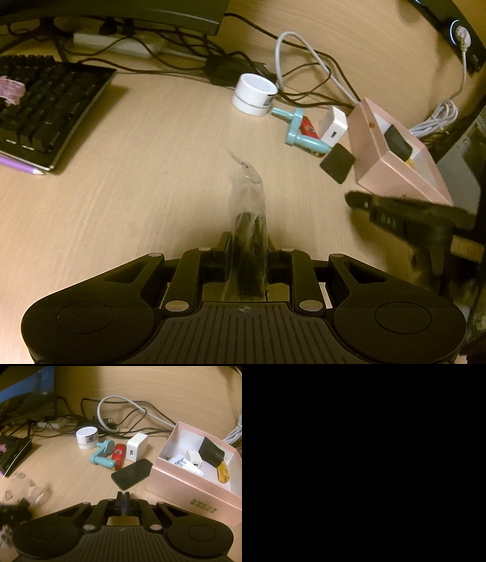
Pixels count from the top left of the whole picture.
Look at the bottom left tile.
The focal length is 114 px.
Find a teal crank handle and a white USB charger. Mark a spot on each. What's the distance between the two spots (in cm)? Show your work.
Teal crank handle: at (104, 462), depth ≈ 19.7 cm
White USB charger: at (136, 449), depth ≈ 20.0 cm
Gap in the image plane ≈ 6.3 cm
Depth gap = 20.0 - 19.7 = 0.3 cm
Total distance = sqrt(gap in the image plane^2 + depth gap^2) = sqrt(6.3^2 + 0.3^2) = 6.3 cm
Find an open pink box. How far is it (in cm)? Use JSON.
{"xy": [189, 483], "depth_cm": 11.7}
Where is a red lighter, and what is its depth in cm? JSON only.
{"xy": [118, 456], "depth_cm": 22.2}
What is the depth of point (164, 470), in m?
0.13
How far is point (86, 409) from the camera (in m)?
0.34
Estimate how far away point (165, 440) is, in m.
0.30
